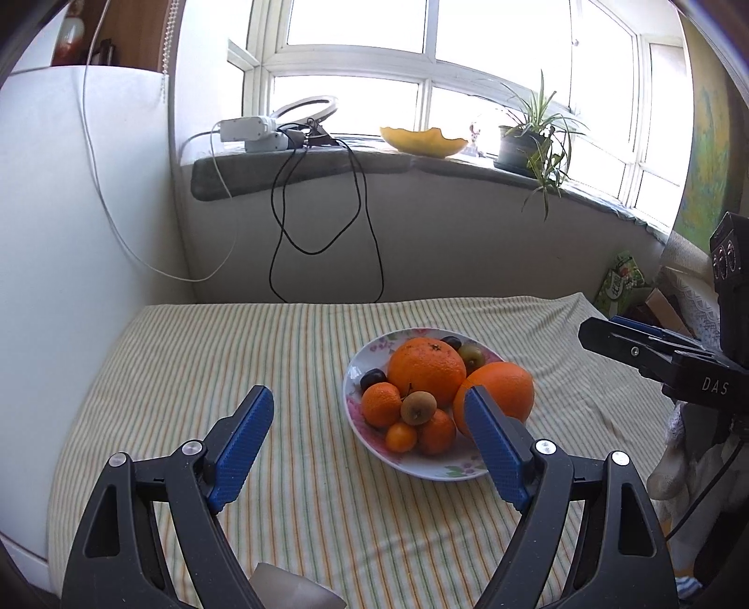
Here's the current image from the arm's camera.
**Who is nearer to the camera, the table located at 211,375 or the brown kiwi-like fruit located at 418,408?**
the brown kiwi-like fruit

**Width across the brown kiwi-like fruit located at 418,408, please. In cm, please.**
approx. 2.7 cm

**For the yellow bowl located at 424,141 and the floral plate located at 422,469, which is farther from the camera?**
the yellow bowl

